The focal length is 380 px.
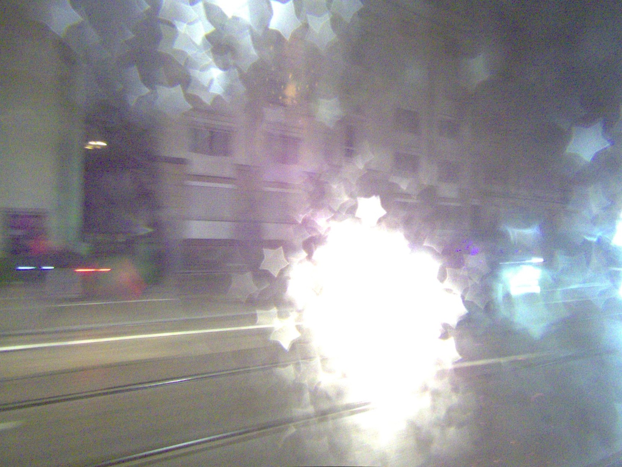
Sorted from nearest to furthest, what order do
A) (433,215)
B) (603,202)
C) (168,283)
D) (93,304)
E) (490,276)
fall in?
(490,276)
(93,304)
(168,283)
(433,215)
(603,202)

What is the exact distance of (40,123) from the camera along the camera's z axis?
21.2m

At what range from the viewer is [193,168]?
18.8 metres

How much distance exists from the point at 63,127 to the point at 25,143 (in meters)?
3.30

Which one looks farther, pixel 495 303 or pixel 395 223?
pixel 395 223

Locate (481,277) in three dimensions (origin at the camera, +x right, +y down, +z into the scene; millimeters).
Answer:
(3158, 780, 6889)

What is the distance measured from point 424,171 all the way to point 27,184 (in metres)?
22.5

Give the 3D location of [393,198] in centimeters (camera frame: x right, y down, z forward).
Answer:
(524, -213, 2377)

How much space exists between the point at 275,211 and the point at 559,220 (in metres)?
25.4

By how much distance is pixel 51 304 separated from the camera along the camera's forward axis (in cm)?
897

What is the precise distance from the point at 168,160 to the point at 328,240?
36.3 ft

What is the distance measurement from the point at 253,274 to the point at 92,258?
17.1 feet

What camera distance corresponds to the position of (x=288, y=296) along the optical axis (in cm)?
965

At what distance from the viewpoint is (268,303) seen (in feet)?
30.1

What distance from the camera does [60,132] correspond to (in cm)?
2372

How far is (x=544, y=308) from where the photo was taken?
791 cm

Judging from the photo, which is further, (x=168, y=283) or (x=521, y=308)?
(x=168, y=283)

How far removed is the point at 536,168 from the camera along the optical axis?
2986 cm

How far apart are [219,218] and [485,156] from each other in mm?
19662

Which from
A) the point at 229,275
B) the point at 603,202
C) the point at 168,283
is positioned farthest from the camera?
the point at 603,202

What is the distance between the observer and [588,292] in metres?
10.5

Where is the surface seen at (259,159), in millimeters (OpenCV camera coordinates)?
(-2607, -3648, 19963)

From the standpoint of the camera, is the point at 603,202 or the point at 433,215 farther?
the point at 603,202
